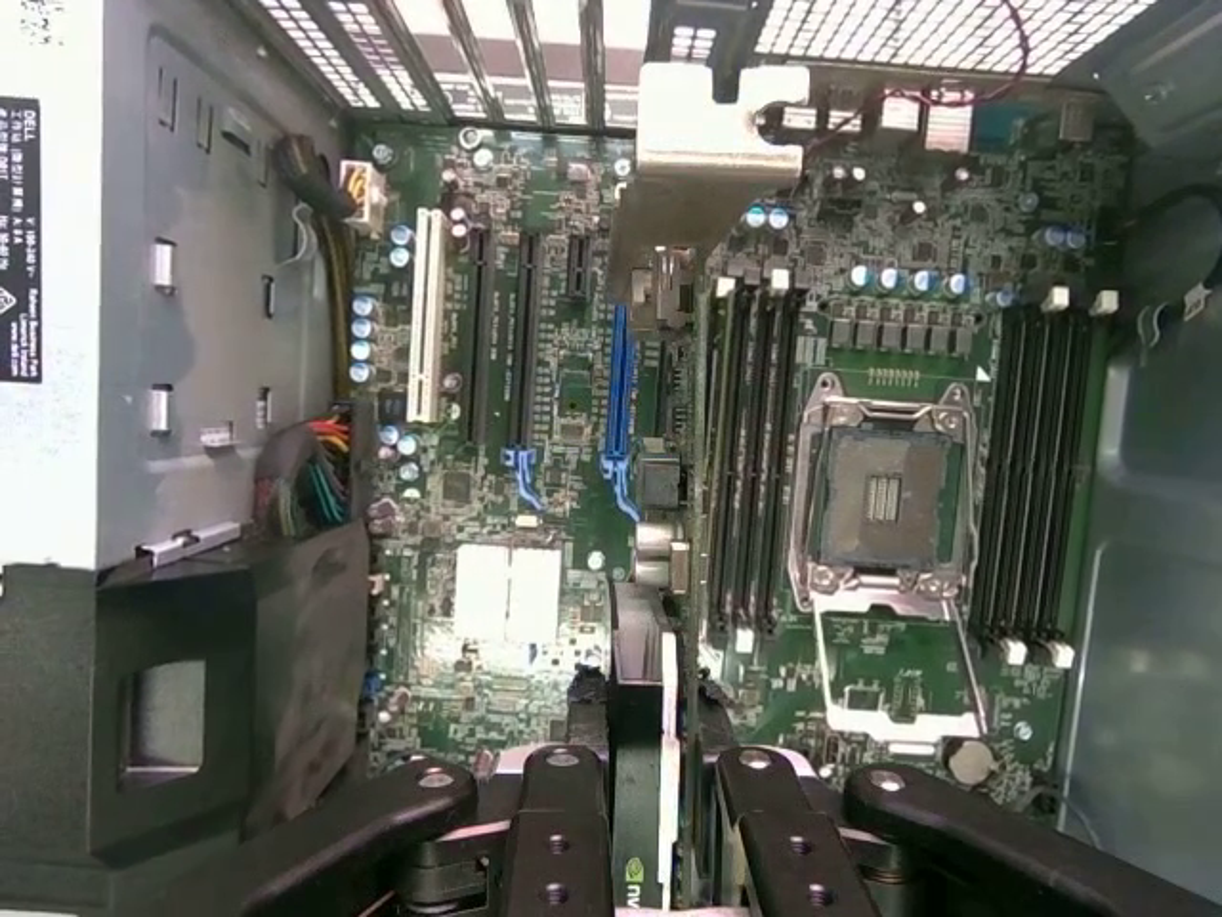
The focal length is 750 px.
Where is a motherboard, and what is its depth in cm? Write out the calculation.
Pixel: (867, 411)
Edge pixels: (378, 412), (1090, 460)
Span in the image = √((1090 − 378)² + (460 − 412)²) = 714 px
Real span ≈ 30.5 cm
Depth = focal length × real span ÷ span in the image = 750 × 30.5 ÷ 714 = 32.0 cm
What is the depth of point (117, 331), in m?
0.181
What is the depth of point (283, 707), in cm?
23.4
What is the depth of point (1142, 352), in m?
0.300
